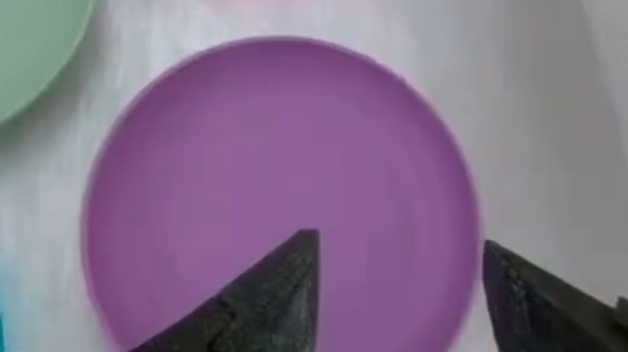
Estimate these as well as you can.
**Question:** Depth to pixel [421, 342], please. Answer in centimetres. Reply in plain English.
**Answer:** 26.5cm or so.

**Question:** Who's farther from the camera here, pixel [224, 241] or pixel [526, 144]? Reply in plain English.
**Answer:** Pixel [526, 144] is further away.

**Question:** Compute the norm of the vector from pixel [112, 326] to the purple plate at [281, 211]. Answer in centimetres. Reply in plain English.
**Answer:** It comes to 9.4cm.

